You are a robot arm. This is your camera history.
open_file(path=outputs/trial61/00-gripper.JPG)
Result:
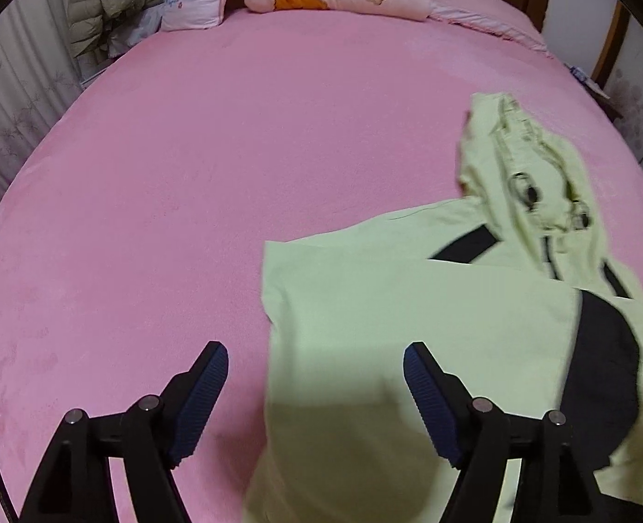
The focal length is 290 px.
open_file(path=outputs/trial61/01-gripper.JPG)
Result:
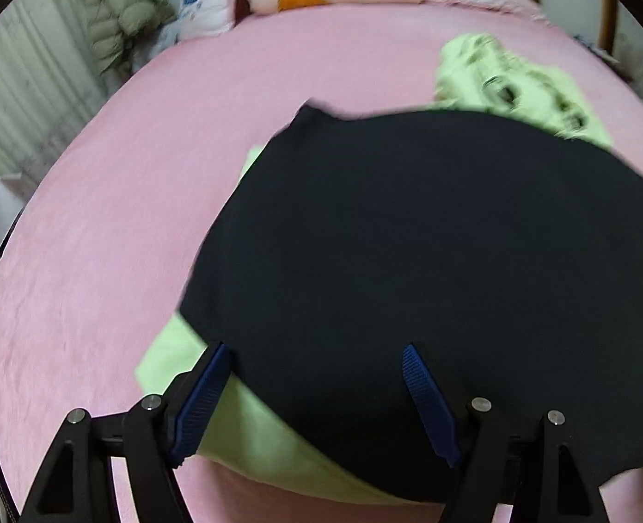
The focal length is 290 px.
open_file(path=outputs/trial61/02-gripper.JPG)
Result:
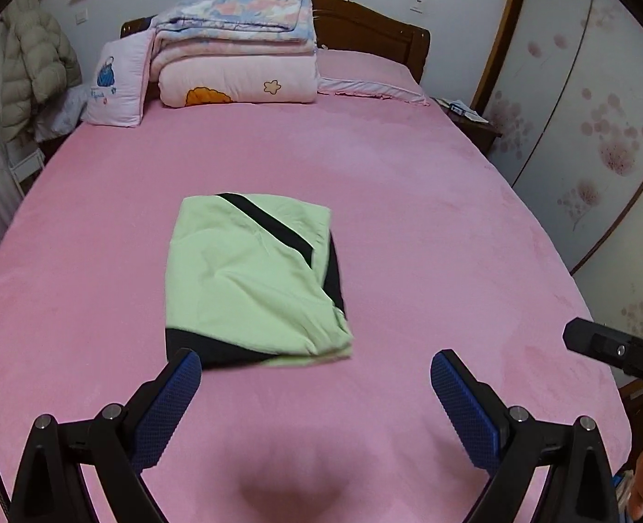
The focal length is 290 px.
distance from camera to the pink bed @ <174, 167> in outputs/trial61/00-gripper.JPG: 12 inches
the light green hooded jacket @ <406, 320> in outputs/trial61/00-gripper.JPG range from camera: 8 inches
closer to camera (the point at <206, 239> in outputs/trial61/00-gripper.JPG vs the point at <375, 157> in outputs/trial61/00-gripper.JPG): the point at <206, 239> in outputs/trial61/00-gripper.JPG
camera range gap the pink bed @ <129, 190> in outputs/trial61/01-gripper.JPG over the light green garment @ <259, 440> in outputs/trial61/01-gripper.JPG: 6 inches
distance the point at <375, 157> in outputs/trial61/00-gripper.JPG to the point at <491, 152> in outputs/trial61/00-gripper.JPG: 5 inches
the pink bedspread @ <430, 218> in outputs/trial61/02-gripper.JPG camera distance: 25 inches
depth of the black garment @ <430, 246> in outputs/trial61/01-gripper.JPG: 6 inches
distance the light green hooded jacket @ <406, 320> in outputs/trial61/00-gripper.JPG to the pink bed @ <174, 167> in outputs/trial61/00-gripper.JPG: 12 inches
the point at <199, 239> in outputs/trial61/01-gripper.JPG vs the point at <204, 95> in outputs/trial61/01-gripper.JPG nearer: the point at <199, 239> in outputs/trial61/01-gripper.JPG
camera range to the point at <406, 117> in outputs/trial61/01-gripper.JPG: 8 inches
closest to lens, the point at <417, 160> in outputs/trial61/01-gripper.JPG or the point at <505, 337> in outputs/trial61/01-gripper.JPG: the point at <505, 337> in outputs/trial61/01-gripper.JPG
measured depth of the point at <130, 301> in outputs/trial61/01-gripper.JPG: 7 inches
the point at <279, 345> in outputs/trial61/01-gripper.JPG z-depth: 5 inches
